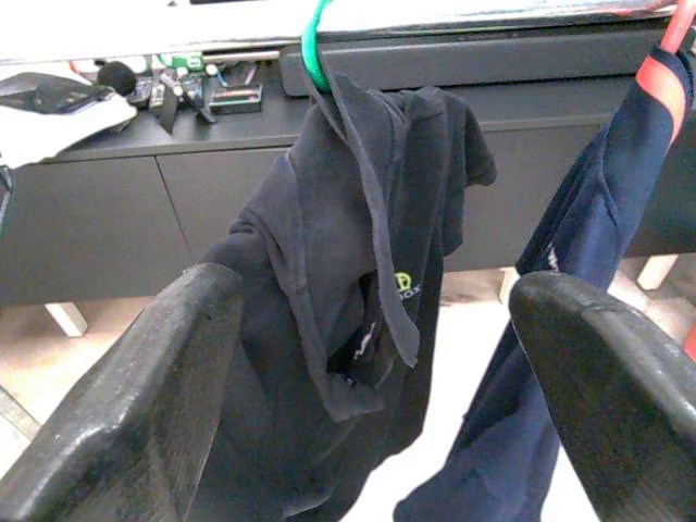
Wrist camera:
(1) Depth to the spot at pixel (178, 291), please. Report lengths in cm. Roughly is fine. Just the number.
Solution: 8
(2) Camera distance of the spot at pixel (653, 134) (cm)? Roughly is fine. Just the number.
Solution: 27
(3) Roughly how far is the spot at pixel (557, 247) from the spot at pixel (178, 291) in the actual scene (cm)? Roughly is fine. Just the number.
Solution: 33
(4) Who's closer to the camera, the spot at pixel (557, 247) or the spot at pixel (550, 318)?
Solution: spot at pixel (550, 318)
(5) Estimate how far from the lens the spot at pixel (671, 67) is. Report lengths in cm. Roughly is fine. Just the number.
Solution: 26
